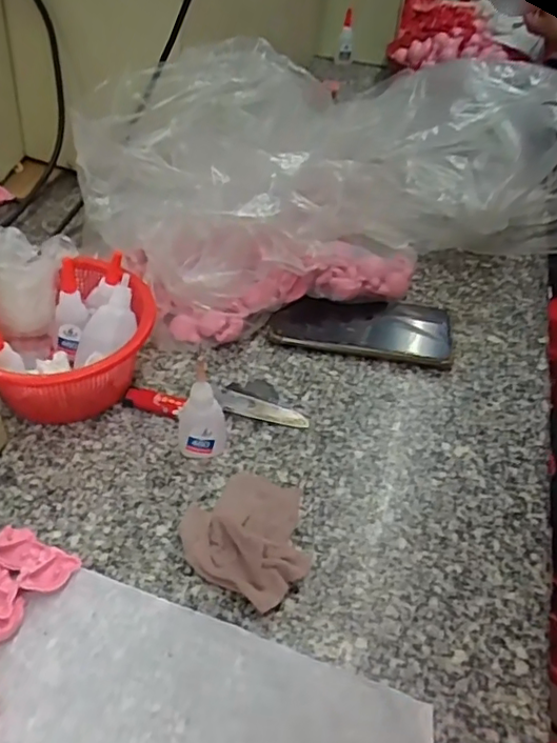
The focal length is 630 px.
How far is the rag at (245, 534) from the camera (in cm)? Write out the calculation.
Edge pixels: (261, 476), (261, 614)
Real size ≈ 9.1 cm
Size in the image = 614 - 476 = 138 px
Depth = focal length * real size / size in the image = 630 * 9.1 / 138 = 41.5 cm
